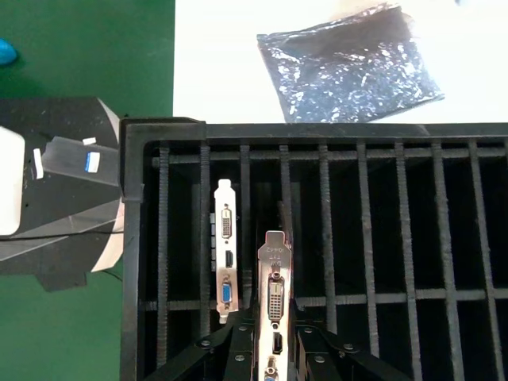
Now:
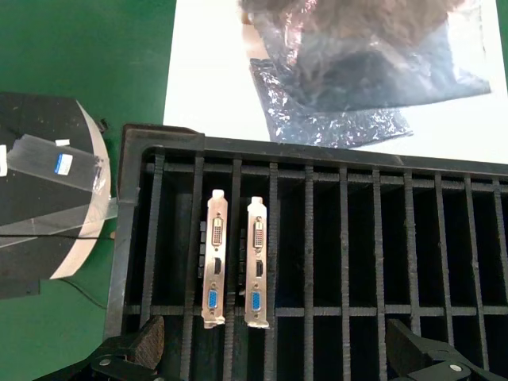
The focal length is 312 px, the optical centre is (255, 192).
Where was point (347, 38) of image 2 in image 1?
out of view
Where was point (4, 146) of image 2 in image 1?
[38, 150]
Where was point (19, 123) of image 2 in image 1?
[49, 126]
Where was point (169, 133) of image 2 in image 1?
[169, 125]
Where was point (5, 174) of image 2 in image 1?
[41, 176]
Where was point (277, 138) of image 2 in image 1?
[291, 117]
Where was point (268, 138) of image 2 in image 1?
[282, 118]
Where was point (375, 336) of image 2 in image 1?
[406, 323]
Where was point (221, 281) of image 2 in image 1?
[234, 274]
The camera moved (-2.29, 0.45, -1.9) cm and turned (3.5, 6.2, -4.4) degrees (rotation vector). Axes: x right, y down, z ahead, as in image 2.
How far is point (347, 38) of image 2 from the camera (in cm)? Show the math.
In image 1: out of view, so can't triangulate
Estimated depth ≈ 51.8 cm
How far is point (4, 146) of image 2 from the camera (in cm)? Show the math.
In image 1: (38, 150)
Lens distortion: small
With the camera's turn undone = (38, 150) rotated by (-3.5, -6.2, 4.4) degrees = (-11, 147)
Disparity in x = -11 - 4 = -15 px
Pixels from centre = -11 - 255 = -266 px
Depth = (focal length · move right - pixels from centre · move ahead) / disparity = (312 · (-2.29) - (-266) · (-1.9)) / (-15) = (-714.48 - 505.4) / (-15) = -1219.88 / (-15) = 81.3 cm
